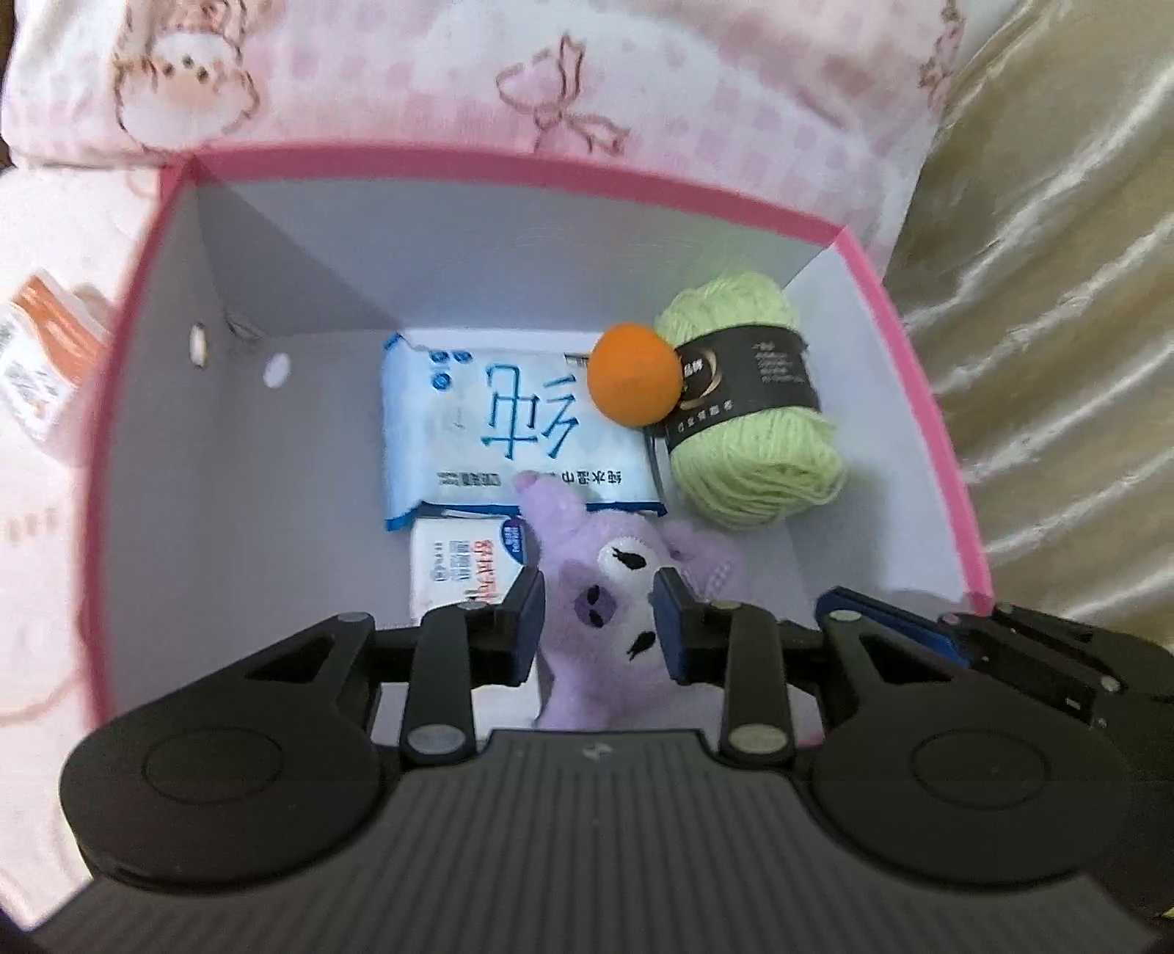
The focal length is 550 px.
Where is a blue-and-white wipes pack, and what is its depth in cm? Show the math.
Pixel: (467, 419)
Opposite edges: (384, 433), (608, 419)
Span in pixels = sqrt((608 - 384)^2 + (433 - 419)^2) = 224 px
Actual span: about 9.5 cm
Depth = focal length * actual span / span in pixels = 550 * 9.5 / 224 = 23.3 cm
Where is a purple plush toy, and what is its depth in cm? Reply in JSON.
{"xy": [601, 650], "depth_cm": 18.8}
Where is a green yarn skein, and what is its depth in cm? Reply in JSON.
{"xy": [756, 468], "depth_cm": 21.3}
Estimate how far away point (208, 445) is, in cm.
17.8
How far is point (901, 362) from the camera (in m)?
0.21
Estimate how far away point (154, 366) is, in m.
0.12
